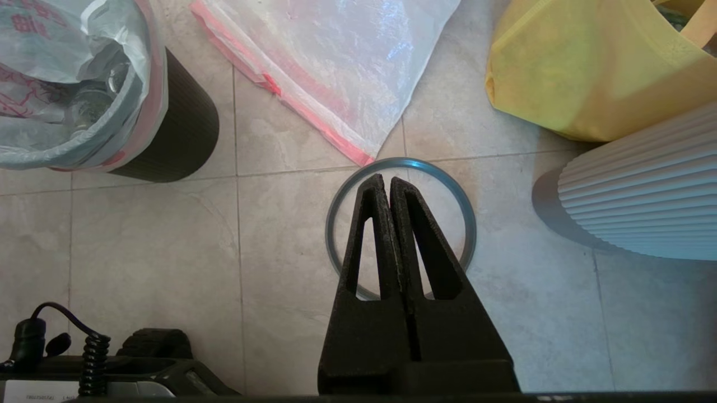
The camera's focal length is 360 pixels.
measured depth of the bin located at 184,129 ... 52.8 cm
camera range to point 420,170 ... 62.8 cm
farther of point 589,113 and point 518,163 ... Point 518,163
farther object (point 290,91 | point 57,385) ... Point 290,91
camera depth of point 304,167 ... 63.7 cm
